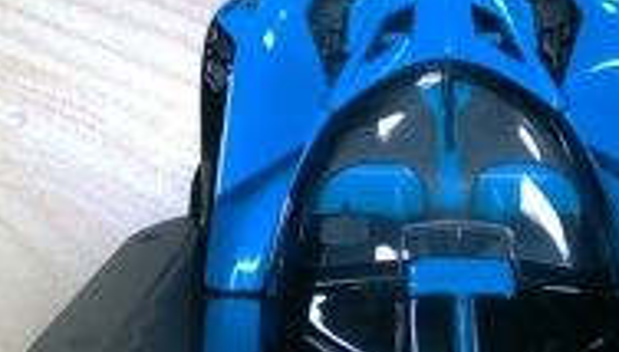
point column 373, row 212 distance from lens: 8.1cm.
point column 327, row 241 camera distance: 8.2cm.
depth difference (point column 97, row 34 farther than point column 538, row 149): 7.0cm.
farther item, point column 577, row 136 vs point column 107, row 54: Point column 107, row 54.
point column 446, row 268 z distance from camera: 7.5cm.
point column 577, row 136 distance from point column 97, row 34: 10.4cm.
point column 446, row 268 to point column 327, row 241 dist: 1.4cm.
